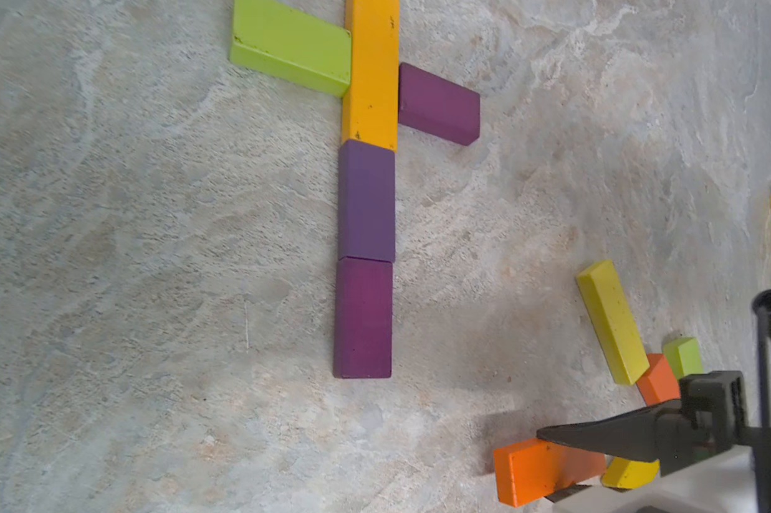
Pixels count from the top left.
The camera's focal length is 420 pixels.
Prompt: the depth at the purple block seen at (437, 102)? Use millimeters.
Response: 252 mm

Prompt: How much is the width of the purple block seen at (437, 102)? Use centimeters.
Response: 3.2 cm

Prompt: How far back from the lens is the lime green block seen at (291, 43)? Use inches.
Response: 8.3 in

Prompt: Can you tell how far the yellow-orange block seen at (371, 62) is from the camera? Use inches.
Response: 9.1 in

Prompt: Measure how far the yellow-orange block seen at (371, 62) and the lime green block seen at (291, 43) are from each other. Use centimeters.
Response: 4.4 cm

